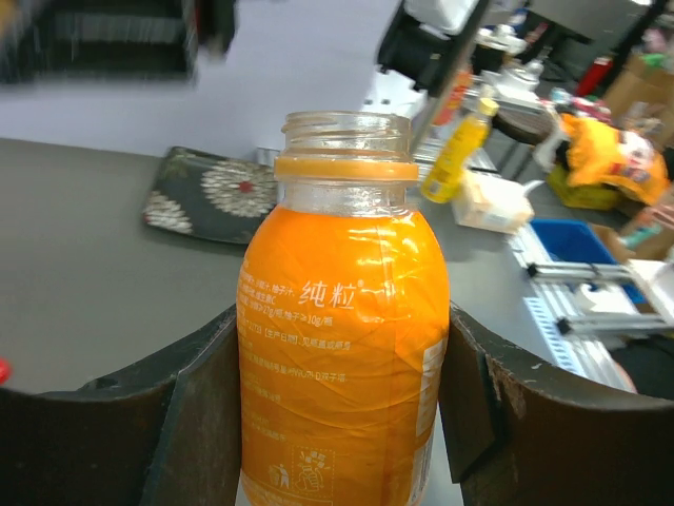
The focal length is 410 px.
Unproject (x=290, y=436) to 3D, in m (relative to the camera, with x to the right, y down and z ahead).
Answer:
(-0.013, 0.046, 0.104)

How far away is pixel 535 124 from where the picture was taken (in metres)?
1.390

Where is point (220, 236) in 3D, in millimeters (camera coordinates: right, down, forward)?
(-185, -26, 625)

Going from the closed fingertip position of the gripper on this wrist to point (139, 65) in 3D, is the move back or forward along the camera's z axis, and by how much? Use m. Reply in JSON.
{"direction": "forward", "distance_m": 0.025}

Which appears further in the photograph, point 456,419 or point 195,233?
point 195,233

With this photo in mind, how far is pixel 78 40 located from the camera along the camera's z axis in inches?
6.30

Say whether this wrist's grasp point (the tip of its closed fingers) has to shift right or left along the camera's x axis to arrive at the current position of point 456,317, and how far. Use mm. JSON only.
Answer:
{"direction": "right", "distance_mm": 32}

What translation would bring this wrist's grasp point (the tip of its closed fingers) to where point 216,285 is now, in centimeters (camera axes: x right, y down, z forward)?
(-17.9, 2.5, 43.3)

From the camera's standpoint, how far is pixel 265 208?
69.3 centimetres

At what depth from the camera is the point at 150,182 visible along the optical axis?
26.24 inches

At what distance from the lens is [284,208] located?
11.0cm

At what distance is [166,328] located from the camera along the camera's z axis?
1.705 ft

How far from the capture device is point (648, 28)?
2.857 m

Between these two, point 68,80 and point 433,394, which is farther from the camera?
point 68,80

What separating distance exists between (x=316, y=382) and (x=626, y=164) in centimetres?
290.7

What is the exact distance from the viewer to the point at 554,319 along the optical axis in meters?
0.745

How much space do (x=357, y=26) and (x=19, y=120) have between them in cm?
55.5

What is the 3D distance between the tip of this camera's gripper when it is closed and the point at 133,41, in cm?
14.0

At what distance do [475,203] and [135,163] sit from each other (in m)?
0.616

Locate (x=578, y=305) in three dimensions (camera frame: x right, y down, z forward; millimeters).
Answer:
(459, 100, 793)

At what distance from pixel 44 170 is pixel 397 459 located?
71.6 centimetres

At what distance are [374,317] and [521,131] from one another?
1.470m

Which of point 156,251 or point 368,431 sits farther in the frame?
point 156,251

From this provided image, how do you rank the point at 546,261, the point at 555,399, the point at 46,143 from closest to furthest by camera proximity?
1. the point at 555,399
2. the point at 46,143
3. the point at 546,261

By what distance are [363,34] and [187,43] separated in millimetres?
577

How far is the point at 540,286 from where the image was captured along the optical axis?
0.796 m

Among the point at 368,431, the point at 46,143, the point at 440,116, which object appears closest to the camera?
the point at 368,431
